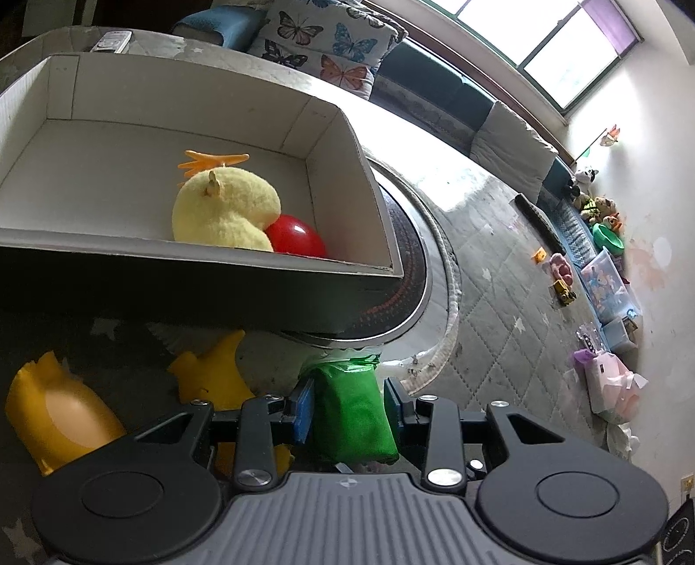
is the yellow plush duck at pixel (225, 211) more distant from the lens than the white cardboard box at pixel (128, 242) yes
Tell me which of the point at (616, 229) and the green packet at pixel (352, 418) sits nearer to the lens. the green packet at pixel (352, 418)
hey which is further back, the point at (442, 114) or the red ball at pixel (297, 238) the point at (442, 114)
What distance separates the point at (319, 62) from the camera? No need to be exact. approximately 1.23 m
